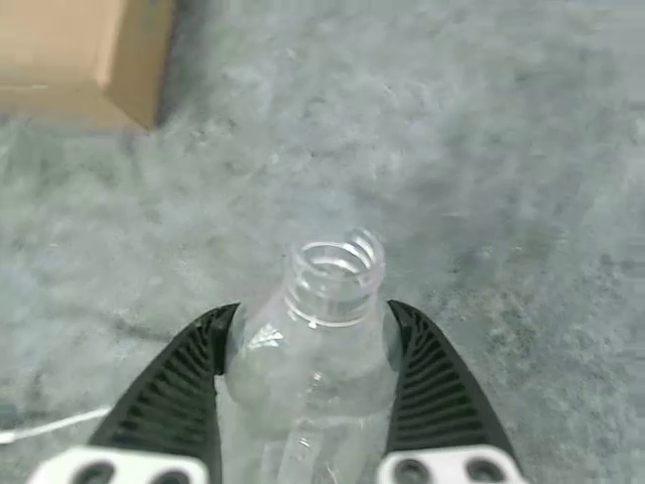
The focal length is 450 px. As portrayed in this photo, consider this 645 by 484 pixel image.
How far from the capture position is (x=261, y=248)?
210mm

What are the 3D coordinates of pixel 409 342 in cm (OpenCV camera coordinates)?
(2.0, 2.5, 11.4)

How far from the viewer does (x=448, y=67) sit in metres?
0.216

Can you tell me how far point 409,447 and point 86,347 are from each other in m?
0.178

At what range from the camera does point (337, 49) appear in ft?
0.708

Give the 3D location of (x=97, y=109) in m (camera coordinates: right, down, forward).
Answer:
(-0.098, -0.056, 0.191)

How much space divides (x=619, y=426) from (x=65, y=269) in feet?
0.860

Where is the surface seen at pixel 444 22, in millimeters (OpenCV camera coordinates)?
(54, -105, 217)

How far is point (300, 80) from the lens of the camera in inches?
8.46

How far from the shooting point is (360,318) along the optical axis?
0.387 ft

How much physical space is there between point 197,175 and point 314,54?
0.080 metres

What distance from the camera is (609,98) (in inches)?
8.48

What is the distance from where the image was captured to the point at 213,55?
8.48 inches

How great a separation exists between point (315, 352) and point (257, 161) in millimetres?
119

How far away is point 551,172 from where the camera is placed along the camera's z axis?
0.213 meters

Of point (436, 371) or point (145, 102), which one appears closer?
point (436, 371)

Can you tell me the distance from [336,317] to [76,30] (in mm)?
140

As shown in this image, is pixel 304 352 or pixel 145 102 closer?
pixel 304 352

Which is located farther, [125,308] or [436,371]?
[125,308]

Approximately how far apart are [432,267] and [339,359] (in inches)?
4.07

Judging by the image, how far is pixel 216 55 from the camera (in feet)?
0.706
